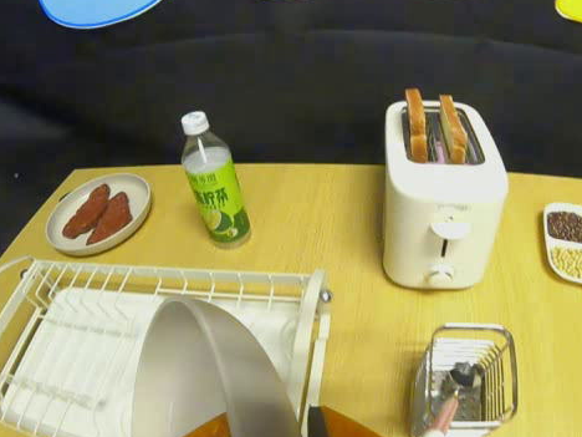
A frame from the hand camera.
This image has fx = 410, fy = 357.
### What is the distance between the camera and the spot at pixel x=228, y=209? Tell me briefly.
The depth of the spot at pixel x=228, y=209 is 0.510 meters.

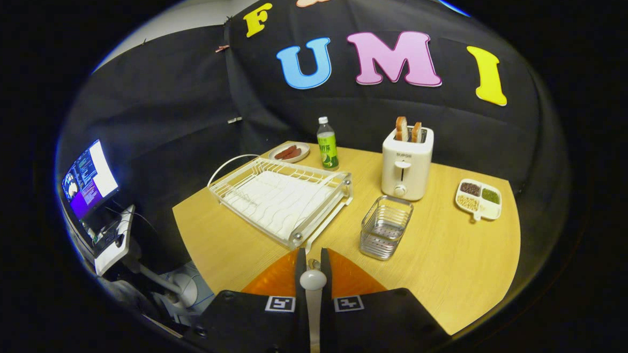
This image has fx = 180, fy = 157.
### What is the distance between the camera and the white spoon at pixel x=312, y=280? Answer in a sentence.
The depth of the white spoon at pixel x=312, y=280 is 0.080 meters.

